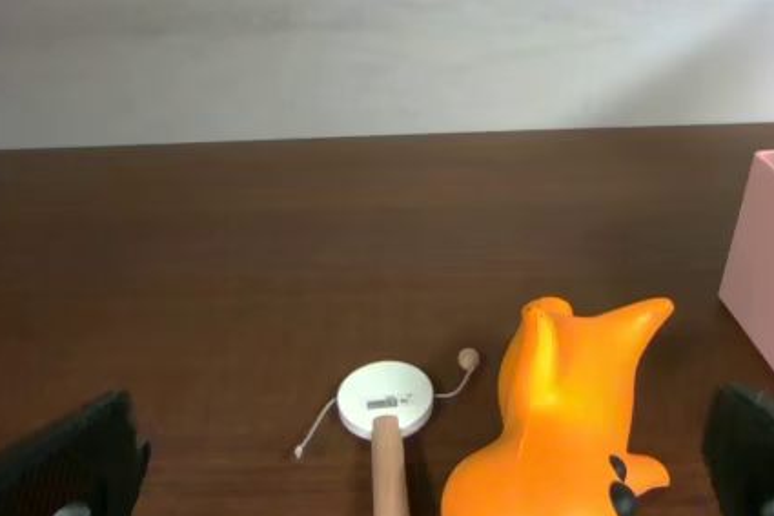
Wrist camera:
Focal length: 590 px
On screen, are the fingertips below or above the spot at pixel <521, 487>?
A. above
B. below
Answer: A
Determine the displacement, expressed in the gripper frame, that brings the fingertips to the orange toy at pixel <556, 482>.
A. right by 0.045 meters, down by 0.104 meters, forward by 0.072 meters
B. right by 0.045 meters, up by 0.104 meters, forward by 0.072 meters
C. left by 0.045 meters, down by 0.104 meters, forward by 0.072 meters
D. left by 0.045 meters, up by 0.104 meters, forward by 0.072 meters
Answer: A
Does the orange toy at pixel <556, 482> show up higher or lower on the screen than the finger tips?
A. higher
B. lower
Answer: B
